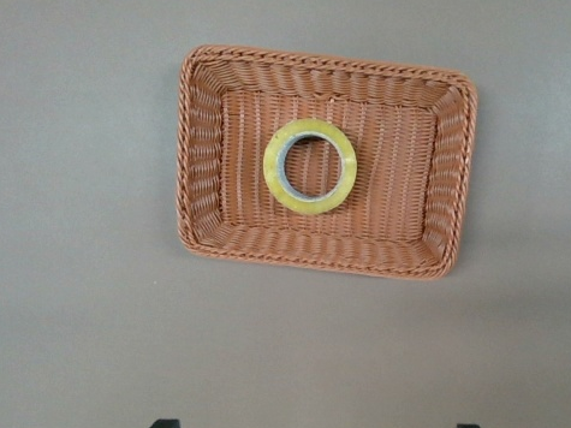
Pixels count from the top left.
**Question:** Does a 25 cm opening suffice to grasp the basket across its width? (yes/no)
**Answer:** No.

